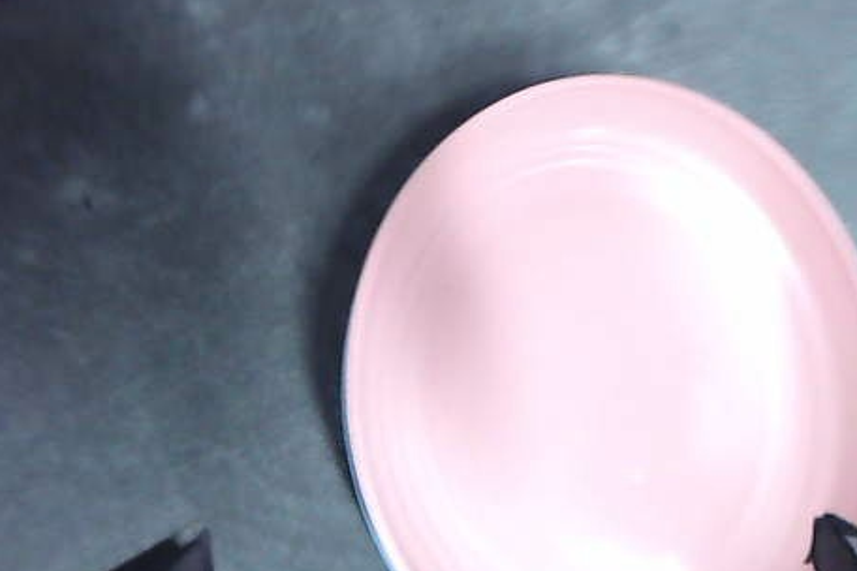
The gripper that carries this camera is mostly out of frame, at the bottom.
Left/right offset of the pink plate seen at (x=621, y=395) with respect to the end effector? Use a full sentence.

To line the gripper up with the pink plate seen at (x=621, y=395), it needs to move 3.5 cm right.

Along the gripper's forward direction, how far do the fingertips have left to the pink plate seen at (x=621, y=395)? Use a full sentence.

Ignoring sideways offset, the pink plate seen at (x=621, y=395) is ahead of the fingertips along the gripper's axis by 16.0 cm.

